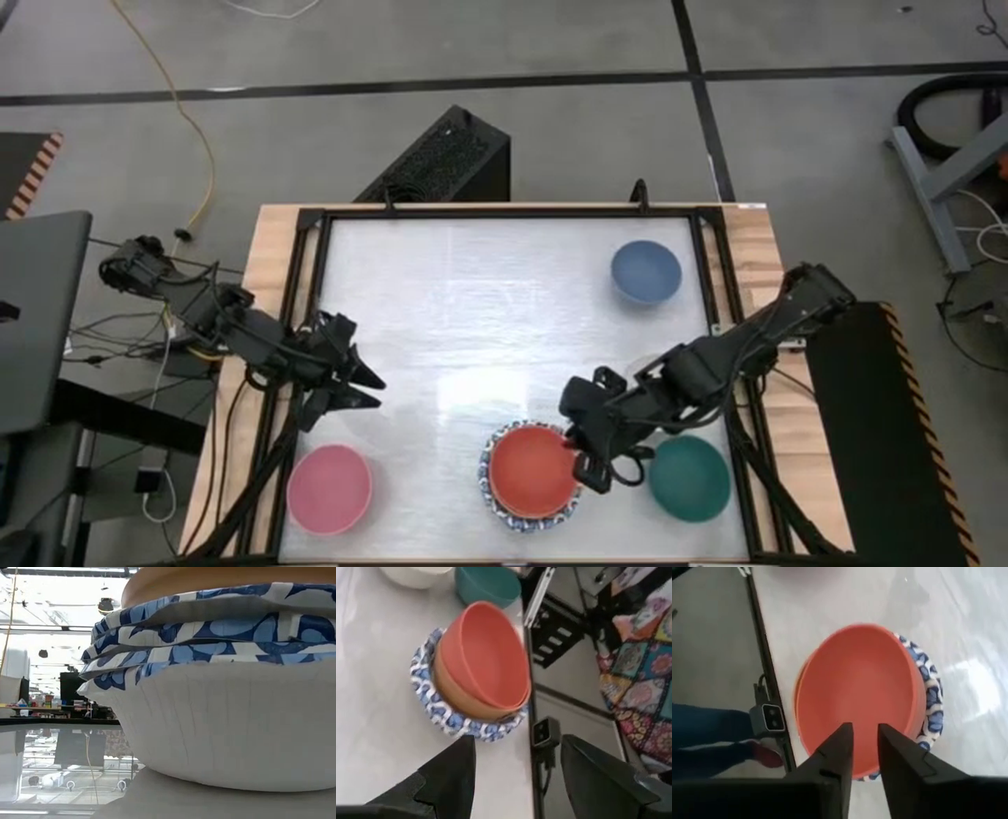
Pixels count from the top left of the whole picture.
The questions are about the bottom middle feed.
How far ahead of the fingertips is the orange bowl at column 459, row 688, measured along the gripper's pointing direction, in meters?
0.247 meters more.
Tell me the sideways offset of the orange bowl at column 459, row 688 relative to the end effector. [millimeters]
Should be 53 millimeters to the left.
